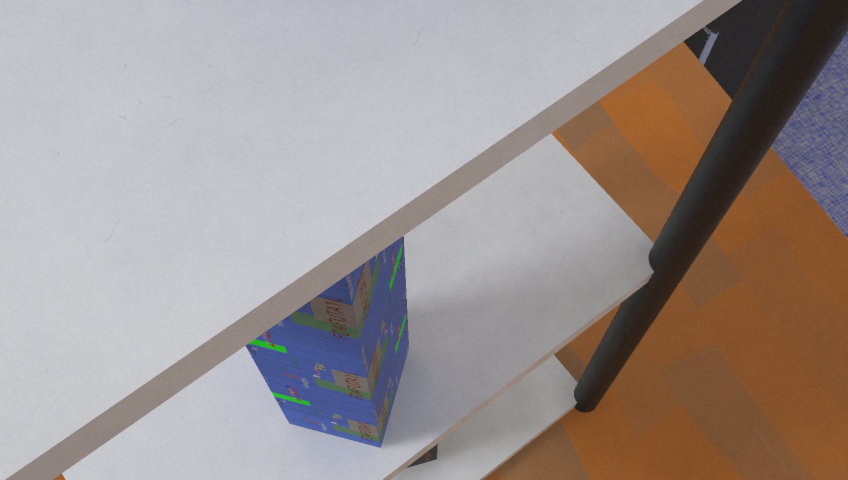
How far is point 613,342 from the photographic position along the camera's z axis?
20.78 inches

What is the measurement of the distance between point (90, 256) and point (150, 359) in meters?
0.024

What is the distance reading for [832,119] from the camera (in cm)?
171.0

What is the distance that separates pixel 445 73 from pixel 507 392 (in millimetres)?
482

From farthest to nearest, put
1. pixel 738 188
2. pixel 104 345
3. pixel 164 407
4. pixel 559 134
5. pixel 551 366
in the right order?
pixel 559 134, pixel 551 366, pixel 164 407, pixel 738 188, pixel 104 345

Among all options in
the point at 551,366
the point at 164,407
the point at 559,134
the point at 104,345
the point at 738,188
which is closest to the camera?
the point at 104,345

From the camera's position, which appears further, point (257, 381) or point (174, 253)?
point (257, 381)

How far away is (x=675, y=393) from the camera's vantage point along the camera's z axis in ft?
2.189

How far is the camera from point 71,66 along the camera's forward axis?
19.5 centimetres

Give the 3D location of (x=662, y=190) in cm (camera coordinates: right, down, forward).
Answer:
(17.8, -3.7, 72.9)

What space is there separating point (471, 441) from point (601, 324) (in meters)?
0.128

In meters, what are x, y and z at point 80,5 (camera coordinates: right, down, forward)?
(-0.071, -0.048, 0.201)

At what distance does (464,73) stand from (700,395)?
52.4cm

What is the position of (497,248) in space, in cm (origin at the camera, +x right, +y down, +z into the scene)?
(3.3, 0.4, 43.8)

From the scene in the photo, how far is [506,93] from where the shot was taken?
0.633 feet

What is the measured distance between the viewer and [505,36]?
19.8cm

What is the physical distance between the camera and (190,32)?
0.199m

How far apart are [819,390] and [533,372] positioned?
0.198m

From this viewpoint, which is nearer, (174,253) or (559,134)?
(174,253)

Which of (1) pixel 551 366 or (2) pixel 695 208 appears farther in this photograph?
(1) pixel 551 366

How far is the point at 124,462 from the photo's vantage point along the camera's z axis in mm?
400

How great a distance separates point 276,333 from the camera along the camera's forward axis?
0.283 metres

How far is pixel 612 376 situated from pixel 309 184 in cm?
42.7
